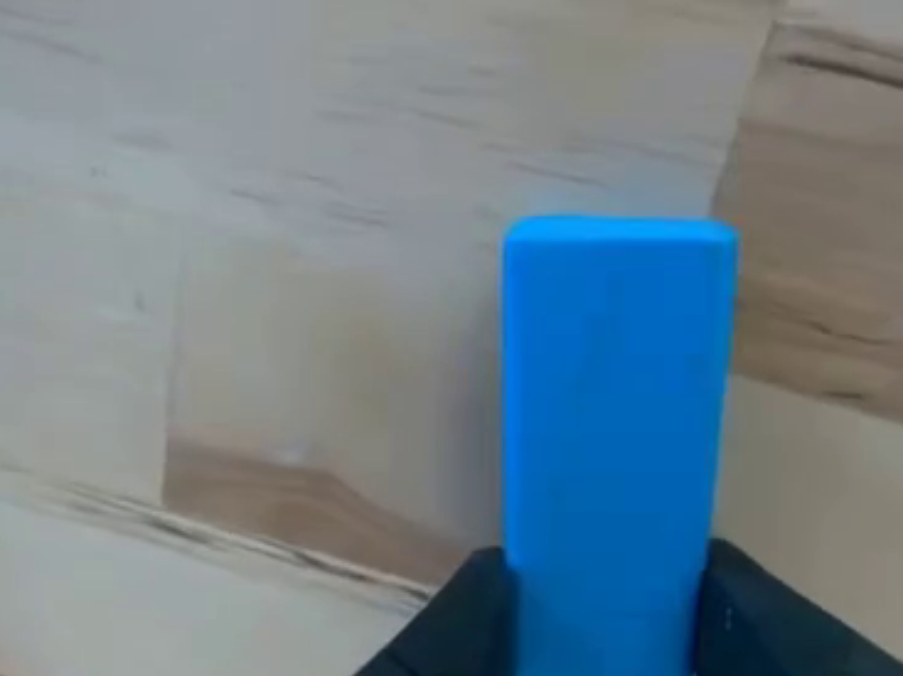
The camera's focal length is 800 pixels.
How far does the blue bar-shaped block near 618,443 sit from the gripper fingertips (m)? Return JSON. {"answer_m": 0.031}
